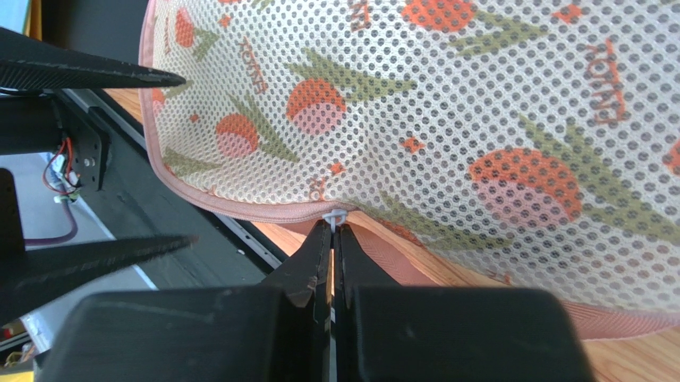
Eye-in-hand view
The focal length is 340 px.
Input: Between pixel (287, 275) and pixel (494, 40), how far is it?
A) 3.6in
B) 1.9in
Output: A
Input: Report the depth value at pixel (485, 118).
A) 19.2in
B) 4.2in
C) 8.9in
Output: B
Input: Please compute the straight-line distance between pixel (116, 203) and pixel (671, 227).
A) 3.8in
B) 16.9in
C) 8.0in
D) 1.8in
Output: B
